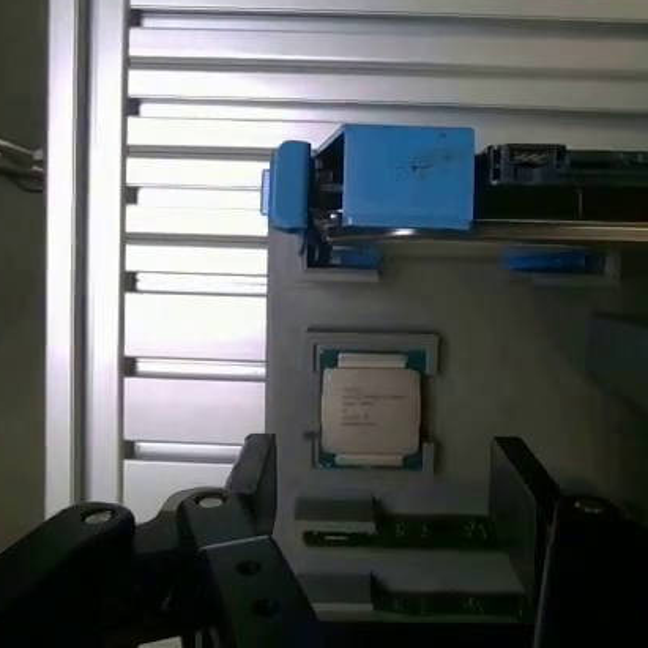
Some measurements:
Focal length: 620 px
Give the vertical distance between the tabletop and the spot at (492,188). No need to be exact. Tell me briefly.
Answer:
The spot at (492,188) is 0.15 m above the tabletop.
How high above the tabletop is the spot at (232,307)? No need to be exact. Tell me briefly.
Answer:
Relative to the tabletop, the height of the spot at (232,307) is 0.00 m.
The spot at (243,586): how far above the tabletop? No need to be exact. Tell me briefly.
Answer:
The spot at (243,586) is 0.21 m above the tabletop.
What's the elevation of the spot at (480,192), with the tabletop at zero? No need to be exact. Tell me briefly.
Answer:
Measured up from the tabletop, the spot at (480,192) is at 0.16 m.
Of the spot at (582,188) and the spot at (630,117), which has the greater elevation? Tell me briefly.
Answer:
The one that's higher is the spot at (582,188).
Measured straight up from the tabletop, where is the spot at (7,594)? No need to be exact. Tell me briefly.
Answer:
Measured up from the tabletop, the spot at (7,594) is at 0.21 m.
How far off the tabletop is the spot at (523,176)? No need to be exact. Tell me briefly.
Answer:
Relative to the tabletop, the height of the spot at (523,176) is 0.15 m.
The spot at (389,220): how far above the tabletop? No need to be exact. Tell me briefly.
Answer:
Measured up from the tabletop, the spot at (389,220) is at 0.16 m.
